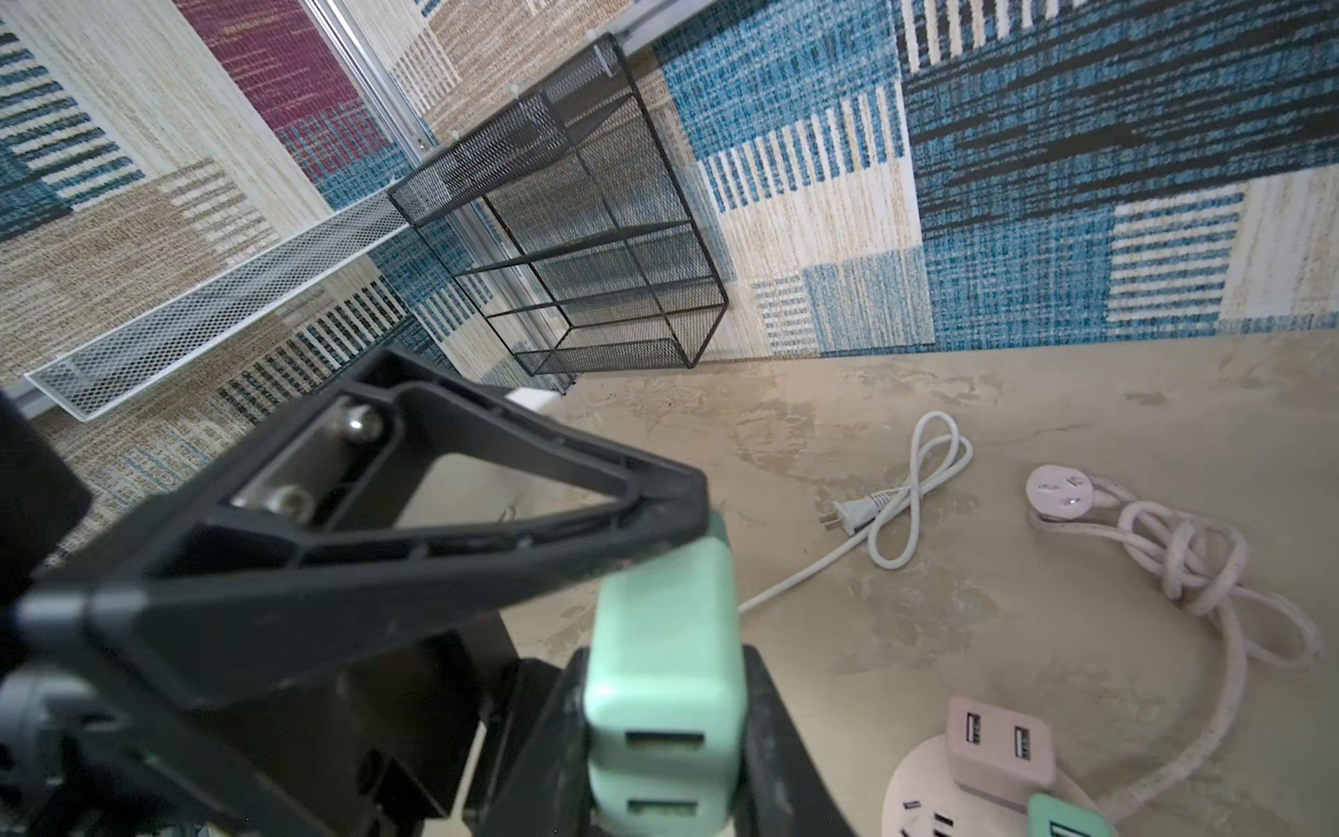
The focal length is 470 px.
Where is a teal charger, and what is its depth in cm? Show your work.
Pixel: (667, 692)
Edge pixels: (586, 674), (744, 674)
Apparent span = 744 - 586 = 158 px
True span ~ 2.5 cm
Distance = focal length * true span / apparent span = 470 * 2.5 / 158 = 7.4 cm
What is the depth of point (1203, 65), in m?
0.32
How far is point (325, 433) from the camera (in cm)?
8.7
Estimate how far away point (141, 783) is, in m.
0.09
